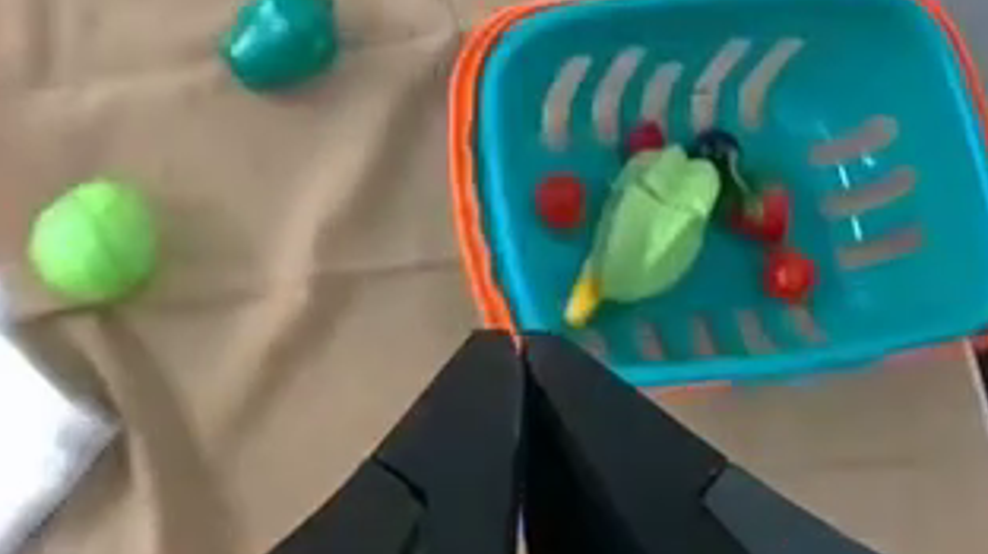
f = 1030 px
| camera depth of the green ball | 42 cm |
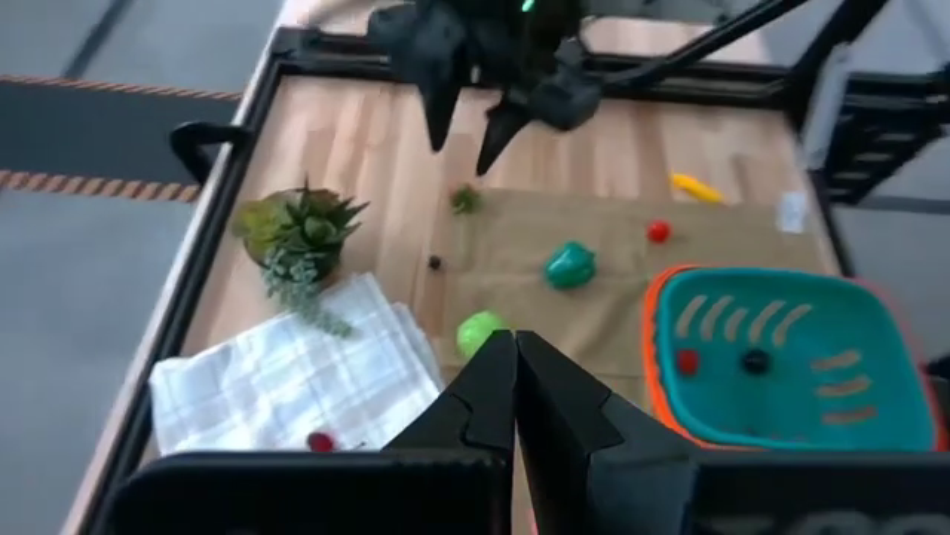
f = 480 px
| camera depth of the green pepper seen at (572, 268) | 51 cm |
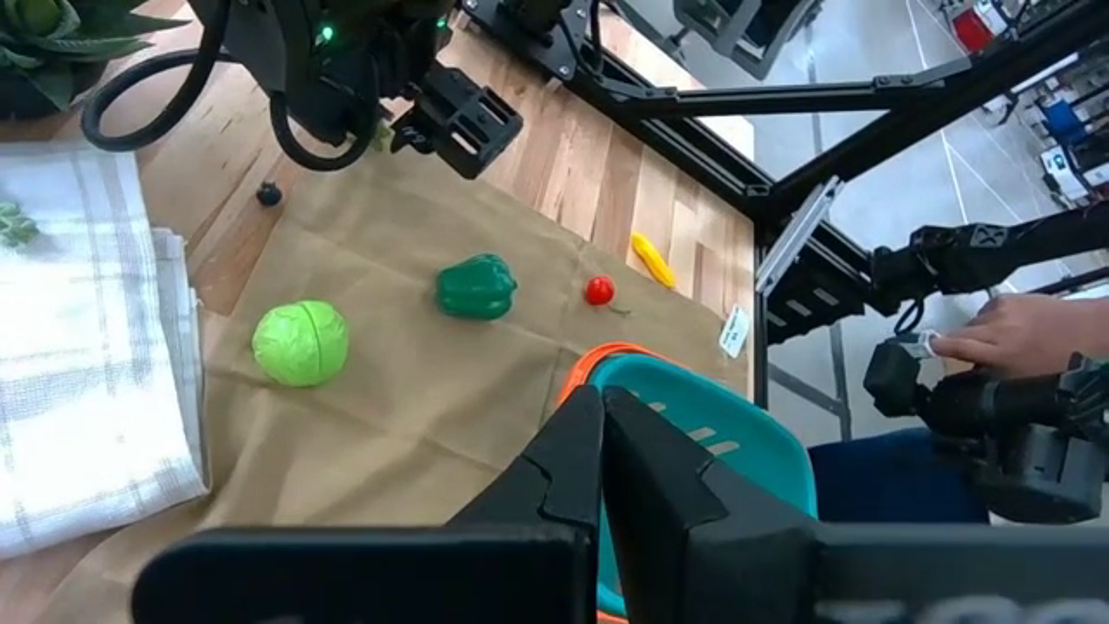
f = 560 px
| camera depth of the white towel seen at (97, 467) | 25 cm |
